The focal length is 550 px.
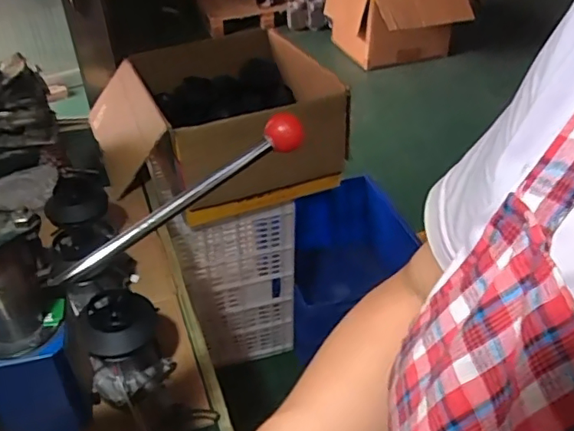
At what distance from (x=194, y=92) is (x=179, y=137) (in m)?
0.400

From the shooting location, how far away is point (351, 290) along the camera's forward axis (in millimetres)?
1995

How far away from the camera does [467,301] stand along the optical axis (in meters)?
0.237

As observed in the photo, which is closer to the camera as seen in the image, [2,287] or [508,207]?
[508,207]

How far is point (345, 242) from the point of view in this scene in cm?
217.5

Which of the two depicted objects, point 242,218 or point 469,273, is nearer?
point 469,273

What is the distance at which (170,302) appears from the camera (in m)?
0.927

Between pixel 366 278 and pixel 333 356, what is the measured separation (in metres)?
1.802

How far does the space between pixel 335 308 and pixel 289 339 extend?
22.2 cm

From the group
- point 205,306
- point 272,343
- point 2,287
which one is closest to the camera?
point 2,287

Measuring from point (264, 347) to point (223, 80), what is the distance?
0.783 m

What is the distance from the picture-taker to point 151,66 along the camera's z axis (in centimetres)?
142.6

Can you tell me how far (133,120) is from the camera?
1.248m

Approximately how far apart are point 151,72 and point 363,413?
4.118ft

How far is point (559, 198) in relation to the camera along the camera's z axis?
210mm

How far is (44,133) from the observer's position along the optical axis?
4.117 feet

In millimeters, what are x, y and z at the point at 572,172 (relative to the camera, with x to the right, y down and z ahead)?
(102, -15, 210)

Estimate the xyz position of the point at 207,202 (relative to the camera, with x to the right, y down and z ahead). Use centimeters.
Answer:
(-17.8, -2.8, 121.6)

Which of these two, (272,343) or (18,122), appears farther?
(272,343)

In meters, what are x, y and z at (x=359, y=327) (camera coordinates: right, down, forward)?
(0.051, 0.079, 0.397)

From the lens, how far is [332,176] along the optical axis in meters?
1.318

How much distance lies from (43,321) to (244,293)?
1.121 meters

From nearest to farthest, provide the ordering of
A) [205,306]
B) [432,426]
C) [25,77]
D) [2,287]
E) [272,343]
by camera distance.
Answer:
[432,426] < [2,287] < [25,77] < [205,306] < [272,343]
